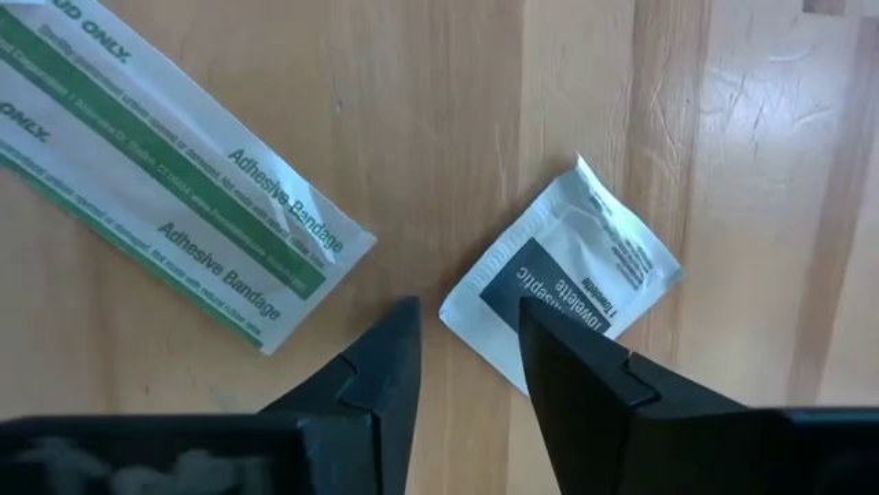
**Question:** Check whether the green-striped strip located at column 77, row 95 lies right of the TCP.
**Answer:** No.

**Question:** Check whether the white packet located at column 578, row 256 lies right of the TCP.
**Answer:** Yes.

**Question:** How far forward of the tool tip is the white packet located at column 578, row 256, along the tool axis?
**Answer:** ~0.013 metres.

